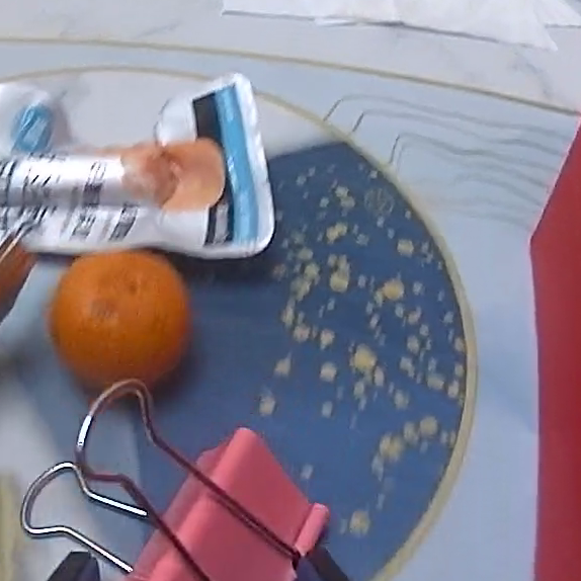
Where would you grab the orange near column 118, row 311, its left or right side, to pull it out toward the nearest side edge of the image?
Left.
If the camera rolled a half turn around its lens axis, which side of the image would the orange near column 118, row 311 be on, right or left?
Right.
